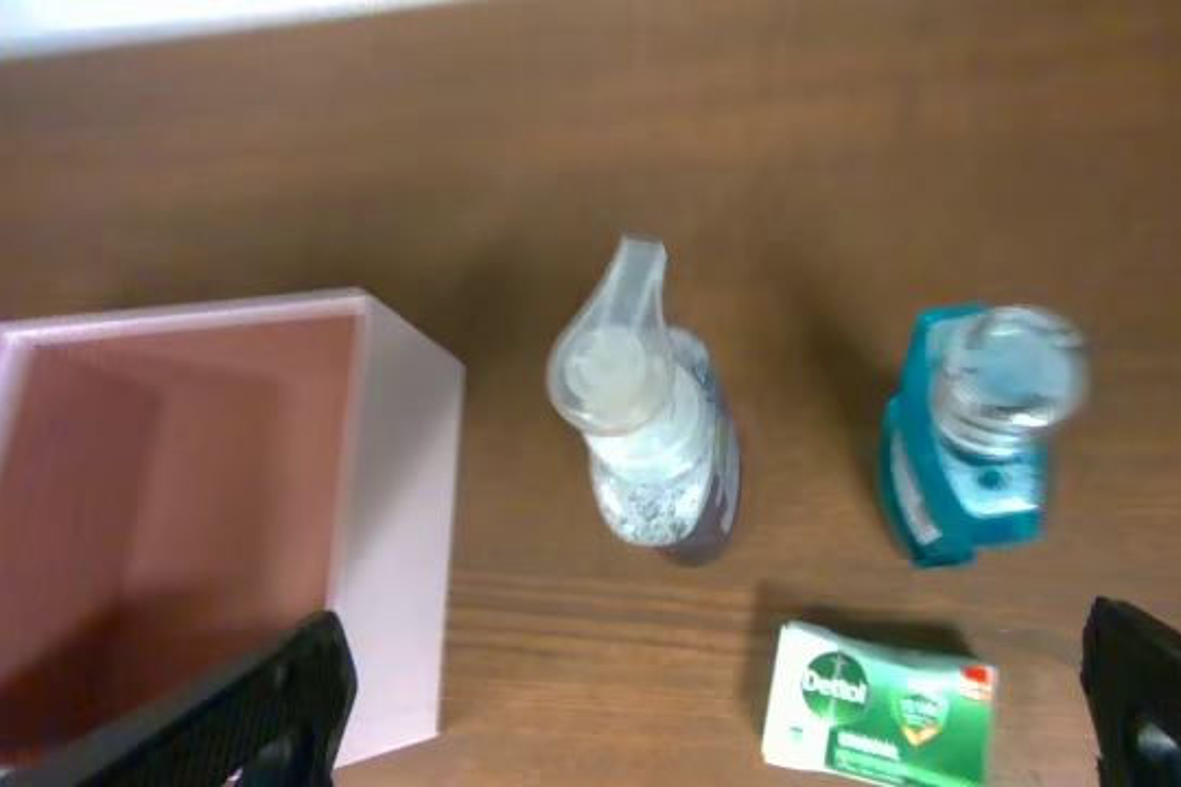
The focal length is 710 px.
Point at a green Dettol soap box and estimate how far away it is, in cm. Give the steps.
Position in the image: (880, 711)
Opposite edges: (770, 691), (990, 728)
Apparent size = √((990 - 770)² + (728 - 691)²) = 223 px
Actual size ≈ 8.6 cm
Depth = focal length · actual size / apparent size = 710 · 8.6 / 223 = 27.4 cm
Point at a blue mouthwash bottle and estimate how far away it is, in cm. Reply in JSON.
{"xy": [991, 390], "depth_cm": 17.0}
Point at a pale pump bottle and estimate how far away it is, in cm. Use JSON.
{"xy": [633, 383], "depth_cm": 19.3}
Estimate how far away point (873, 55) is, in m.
0.415
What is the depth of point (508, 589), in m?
0.353
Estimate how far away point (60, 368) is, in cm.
35.4
